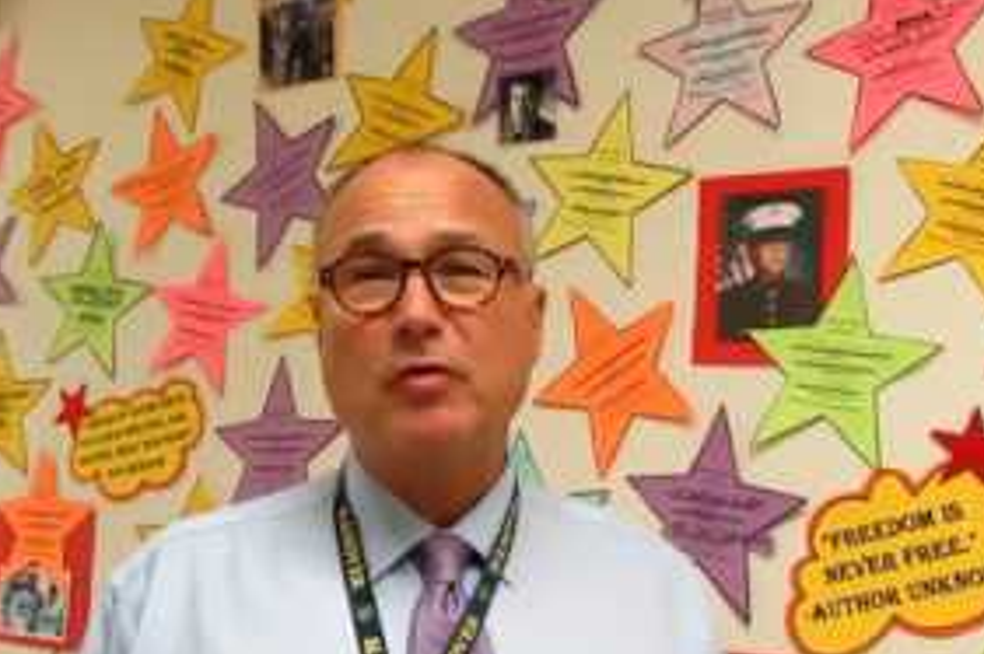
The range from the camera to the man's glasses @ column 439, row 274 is 1.2 m.
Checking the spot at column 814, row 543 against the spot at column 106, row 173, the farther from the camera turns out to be the spot at column 106, row 173.
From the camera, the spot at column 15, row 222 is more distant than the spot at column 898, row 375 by 0.5 m.
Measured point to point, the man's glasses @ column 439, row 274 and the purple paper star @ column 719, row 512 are 0.4 m apart.
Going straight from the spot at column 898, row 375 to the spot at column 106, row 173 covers 0.9 m.
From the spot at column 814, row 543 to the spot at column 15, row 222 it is 1.0 m.
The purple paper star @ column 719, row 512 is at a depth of 1.4 m.
